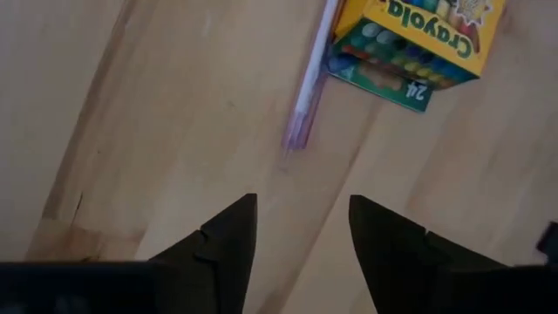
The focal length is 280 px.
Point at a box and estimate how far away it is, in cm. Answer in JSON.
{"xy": [418, 39], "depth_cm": 13.4}
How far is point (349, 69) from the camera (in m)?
0.157
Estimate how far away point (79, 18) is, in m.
0.122
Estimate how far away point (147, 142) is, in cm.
13.9
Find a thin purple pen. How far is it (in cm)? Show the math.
Pixel: (310, 87)
Endpoints: (305, 72), (326, 78)
Apparent size = √((326 − 305)² + (78 − 72)²) = 22 px
Real size ≈ 1.2 cm
Depth = focal length × real size / apparent size = 280 × 1.2 / 22 = 15.3 cm
